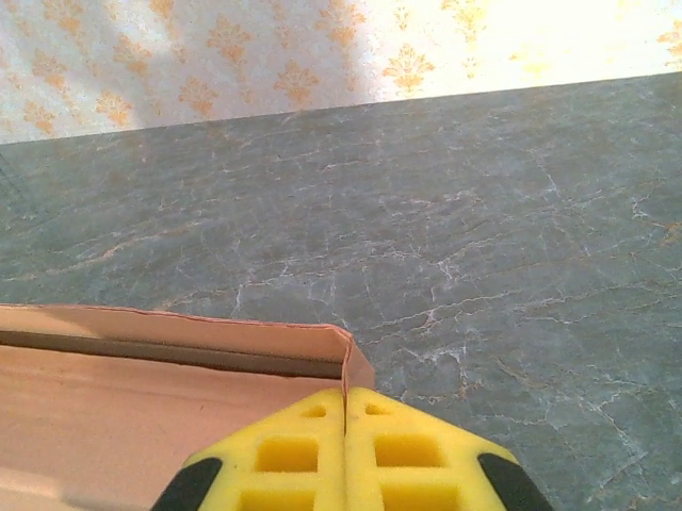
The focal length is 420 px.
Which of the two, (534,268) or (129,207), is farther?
(129,207)

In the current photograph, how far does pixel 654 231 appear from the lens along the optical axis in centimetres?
27.4

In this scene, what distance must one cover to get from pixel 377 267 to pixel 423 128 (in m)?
0.216

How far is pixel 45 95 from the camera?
61.3 cm

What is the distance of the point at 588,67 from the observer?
45.4 centimetres

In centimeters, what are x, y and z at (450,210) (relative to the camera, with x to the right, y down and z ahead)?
(8.3, -3.3, 33.1)

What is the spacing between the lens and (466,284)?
270mm

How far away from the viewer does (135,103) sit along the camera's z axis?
0.592m

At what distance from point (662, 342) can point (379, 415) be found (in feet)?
0.691

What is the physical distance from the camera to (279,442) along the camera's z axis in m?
0.071

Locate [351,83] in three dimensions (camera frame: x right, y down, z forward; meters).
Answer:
(0.007, -0.210, 0.516)

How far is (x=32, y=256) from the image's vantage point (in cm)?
39.9

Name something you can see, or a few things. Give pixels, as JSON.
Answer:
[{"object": "paper box", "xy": [160, 394]}]

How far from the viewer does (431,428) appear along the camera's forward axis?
0.072 meters

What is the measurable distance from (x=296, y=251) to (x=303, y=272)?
0.086ft

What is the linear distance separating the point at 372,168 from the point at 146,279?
0.223 m

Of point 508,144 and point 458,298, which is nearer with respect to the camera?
point 458,298

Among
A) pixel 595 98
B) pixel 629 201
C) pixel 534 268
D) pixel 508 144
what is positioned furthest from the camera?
pixel 595 98
